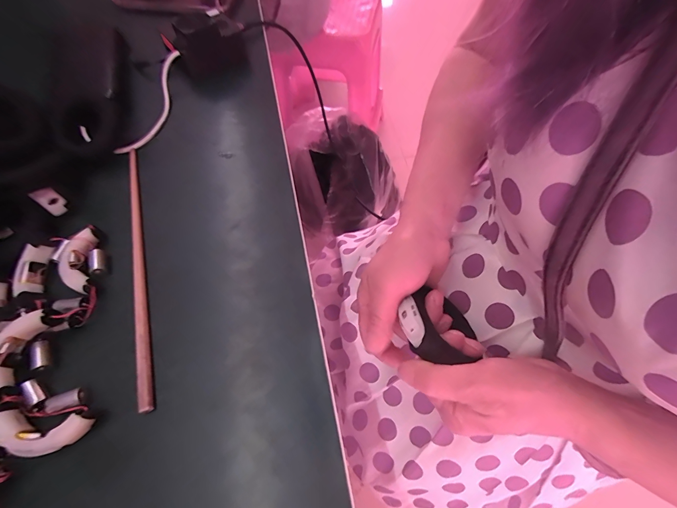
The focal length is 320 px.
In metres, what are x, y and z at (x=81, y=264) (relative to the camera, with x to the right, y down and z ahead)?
(-0.201, 0.008, 0.247)

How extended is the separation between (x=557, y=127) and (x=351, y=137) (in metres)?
0.926

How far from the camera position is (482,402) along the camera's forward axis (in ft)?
0.619

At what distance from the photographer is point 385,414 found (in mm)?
331

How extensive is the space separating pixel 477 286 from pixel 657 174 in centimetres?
16.0

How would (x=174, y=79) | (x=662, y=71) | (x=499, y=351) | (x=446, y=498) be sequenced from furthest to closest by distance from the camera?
(x=174, y=79)
(x=446, y=498)
(x=499, y=351)
(x=662, y=71)

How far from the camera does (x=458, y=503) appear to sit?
12.43 inches

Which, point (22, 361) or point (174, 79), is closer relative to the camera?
point (22, 361)

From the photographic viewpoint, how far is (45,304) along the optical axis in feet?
0.762

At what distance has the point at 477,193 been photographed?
31.2 cm

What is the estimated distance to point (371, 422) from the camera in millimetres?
336

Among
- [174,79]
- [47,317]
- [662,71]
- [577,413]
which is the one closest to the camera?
[662,71]

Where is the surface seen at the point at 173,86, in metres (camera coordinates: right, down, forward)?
(-0.194, -0.196, 0.371)

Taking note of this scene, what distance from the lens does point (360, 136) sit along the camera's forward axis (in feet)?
3.301

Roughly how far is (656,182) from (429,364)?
0.477ft

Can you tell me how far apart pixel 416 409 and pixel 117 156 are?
0.390 m

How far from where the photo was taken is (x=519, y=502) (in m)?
0.324

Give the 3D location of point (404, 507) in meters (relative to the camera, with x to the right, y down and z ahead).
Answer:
(0.071, 0.271, 0.338)

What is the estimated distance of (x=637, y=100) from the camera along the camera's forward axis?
12.2 cm

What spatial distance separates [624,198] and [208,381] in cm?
50.5

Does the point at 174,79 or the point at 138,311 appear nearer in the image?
the point at 138,311

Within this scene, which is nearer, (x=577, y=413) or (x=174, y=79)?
(x=577, y=413)
